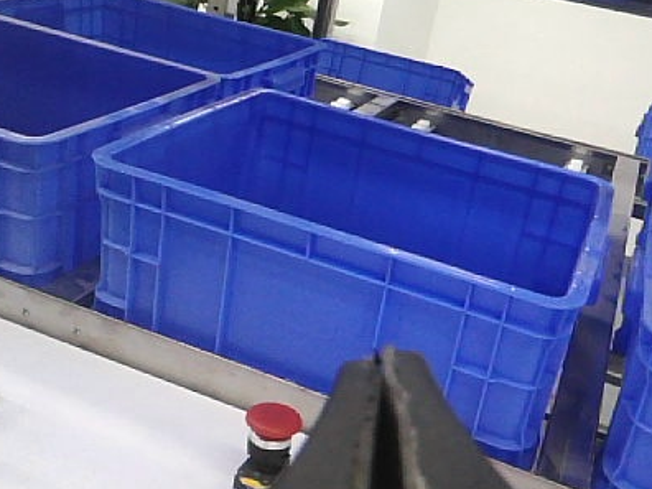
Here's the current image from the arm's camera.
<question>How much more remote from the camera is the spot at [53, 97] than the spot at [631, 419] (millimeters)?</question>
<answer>465</answer>
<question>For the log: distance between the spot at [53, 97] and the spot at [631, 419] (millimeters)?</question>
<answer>809</answer>
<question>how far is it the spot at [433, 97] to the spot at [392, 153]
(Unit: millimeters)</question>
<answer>1433</answer>
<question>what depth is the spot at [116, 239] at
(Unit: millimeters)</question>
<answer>721</answer>
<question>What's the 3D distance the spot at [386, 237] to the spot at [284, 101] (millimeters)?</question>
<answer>201</answer>
